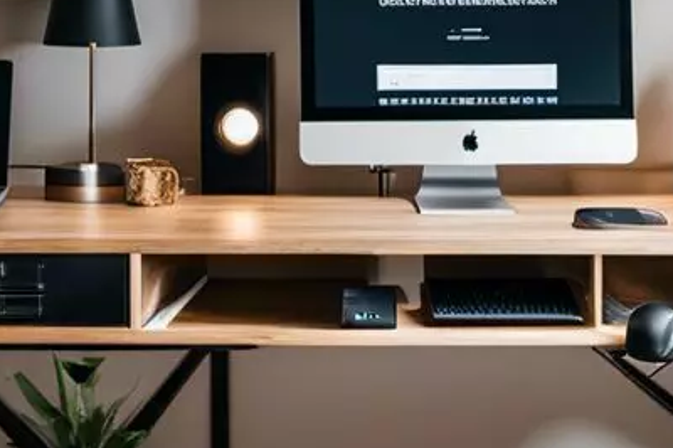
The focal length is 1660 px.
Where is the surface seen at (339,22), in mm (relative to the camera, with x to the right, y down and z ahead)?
(4, -338, 2779)

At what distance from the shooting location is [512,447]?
10.4 ft

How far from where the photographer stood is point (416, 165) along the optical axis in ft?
9.58

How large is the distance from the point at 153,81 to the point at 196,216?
47 centimetres

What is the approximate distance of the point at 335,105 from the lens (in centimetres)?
277

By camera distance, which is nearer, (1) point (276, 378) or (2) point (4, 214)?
(2) point (4, 214)

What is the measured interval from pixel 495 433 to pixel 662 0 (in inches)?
34.2

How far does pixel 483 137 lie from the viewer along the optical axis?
276 cm

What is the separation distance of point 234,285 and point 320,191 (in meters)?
0.27

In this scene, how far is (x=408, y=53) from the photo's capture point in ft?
9.11

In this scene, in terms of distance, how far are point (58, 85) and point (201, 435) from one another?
28.2 inches

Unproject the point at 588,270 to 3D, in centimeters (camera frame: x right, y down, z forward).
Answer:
(37, 7, 246)

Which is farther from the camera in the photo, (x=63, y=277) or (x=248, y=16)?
(x=248, y=16)

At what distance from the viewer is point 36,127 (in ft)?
10.1

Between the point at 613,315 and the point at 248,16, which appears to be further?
the point at 248,16

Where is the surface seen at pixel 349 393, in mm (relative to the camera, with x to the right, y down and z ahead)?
(24, 322, 3160)

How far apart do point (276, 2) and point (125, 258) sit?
31.0 inches

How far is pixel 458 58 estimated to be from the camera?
9.10 ft

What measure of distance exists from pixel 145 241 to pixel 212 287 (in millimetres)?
479

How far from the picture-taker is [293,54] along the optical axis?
3.06 m

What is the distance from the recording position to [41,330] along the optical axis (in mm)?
2447
